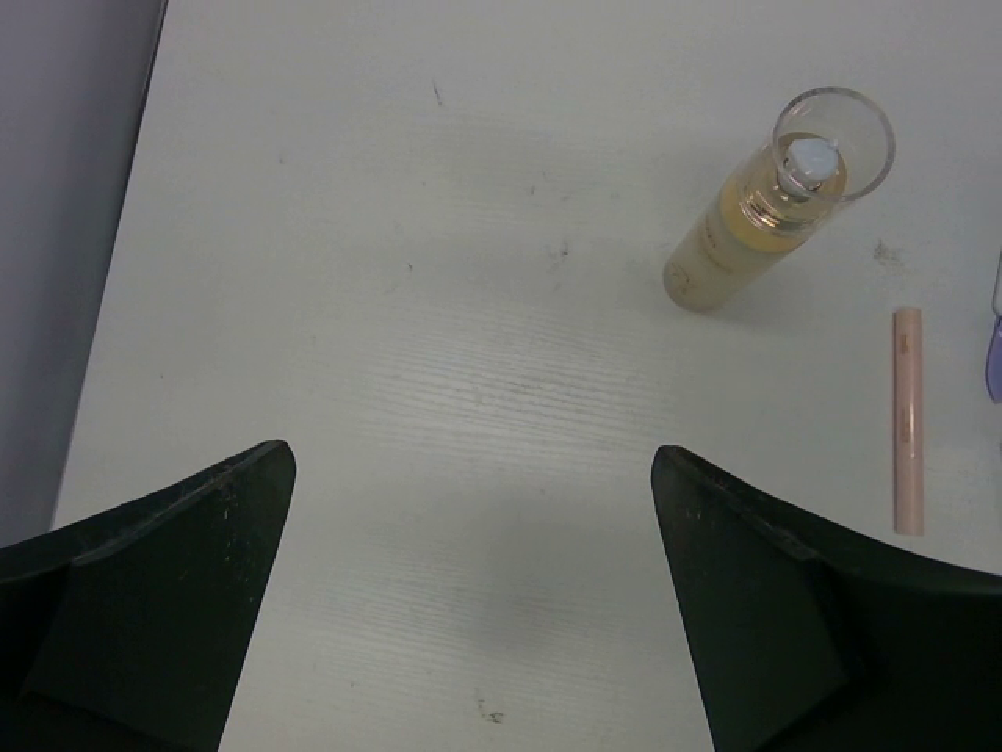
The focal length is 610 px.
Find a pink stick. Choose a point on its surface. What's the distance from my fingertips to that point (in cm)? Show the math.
Where the fingertips would meet: at (472, 455), depth: about 14.9 cm
Pink stick: at (907, 420), depth: about 34.9 cm
Forward = object depth - fingertip depth = 34.9 - 14.9 = 20.0 cm
Right of the fingertips: about 24.3 cm
Down from the fingertips: about 0.3 cm
Straight-line distance = sqrt(forward^2 + right^2 + down^2) = sqrt(20.0^2 + 24.3^2 + 0.3^2) = 31.5 cm
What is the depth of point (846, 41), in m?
0.380
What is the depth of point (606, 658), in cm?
34.4
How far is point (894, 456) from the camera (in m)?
0.349
